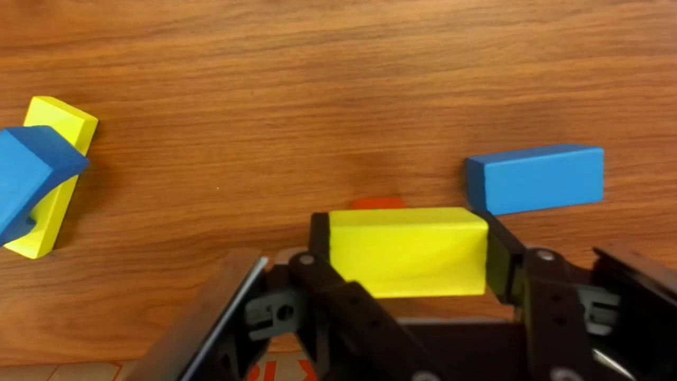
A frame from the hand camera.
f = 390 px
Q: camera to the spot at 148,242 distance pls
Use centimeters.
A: Depth: 23.8 centimeters.
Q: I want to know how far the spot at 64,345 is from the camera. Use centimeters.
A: It's 25.5 centimeters away.
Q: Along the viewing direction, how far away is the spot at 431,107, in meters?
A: Somewhere near 0.217 meters.
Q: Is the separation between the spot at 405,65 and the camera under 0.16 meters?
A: No.
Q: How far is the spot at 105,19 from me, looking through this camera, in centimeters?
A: It's 21.1 centimeters away.
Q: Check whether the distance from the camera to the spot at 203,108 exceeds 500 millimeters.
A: No.
